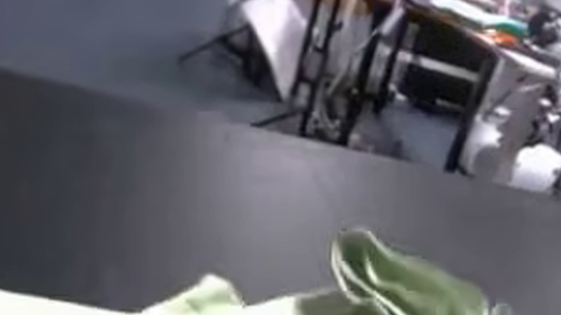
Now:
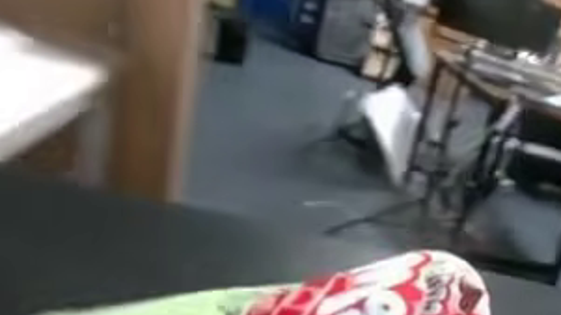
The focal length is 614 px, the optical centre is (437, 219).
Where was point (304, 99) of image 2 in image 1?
[183, 5]
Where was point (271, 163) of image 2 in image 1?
[141, 69]
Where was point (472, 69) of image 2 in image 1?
out of view
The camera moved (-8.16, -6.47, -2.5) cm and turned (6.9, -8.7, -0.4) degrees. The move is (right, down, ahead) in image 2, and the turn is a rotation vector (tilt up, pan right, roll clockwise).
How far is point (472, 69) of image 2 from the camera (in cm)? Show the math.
Same point in image 1: out of view, so can't triangulate
Depth ≈ 265.3 cm
